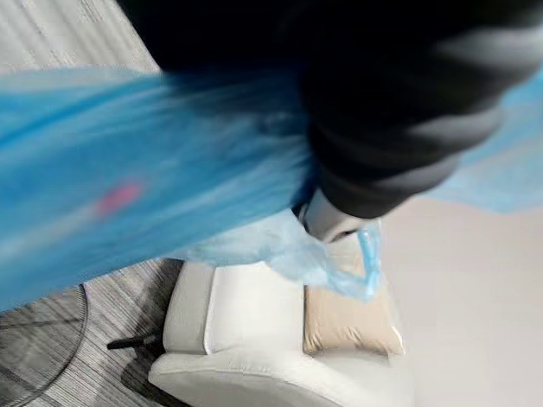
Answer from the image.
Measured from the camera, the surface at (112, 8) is 100 cm away.
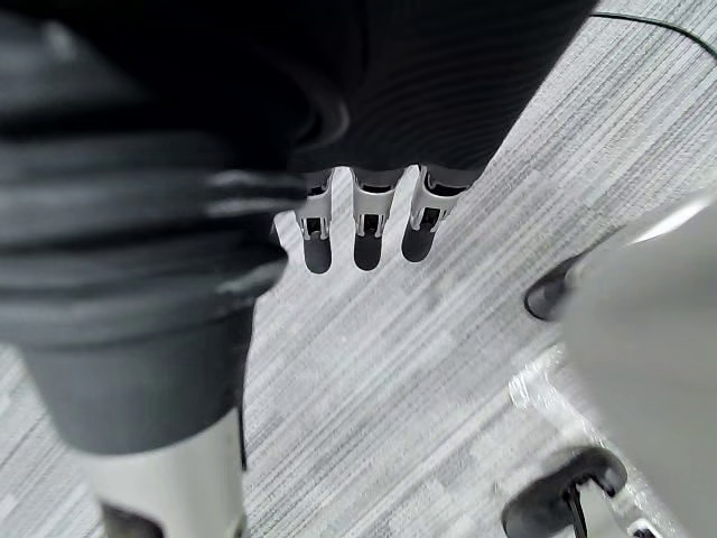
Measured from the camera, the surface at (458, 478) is 51 cm away.
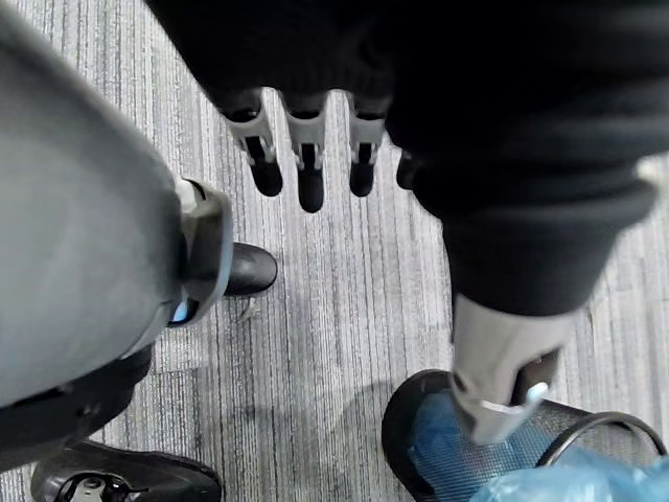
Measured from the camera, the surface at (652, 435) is 27 cm away.
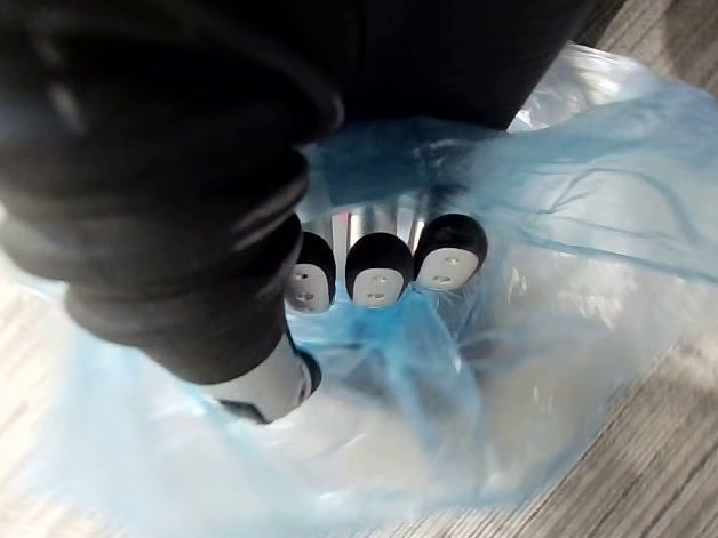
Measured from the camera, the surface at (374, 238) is 11 cm away.
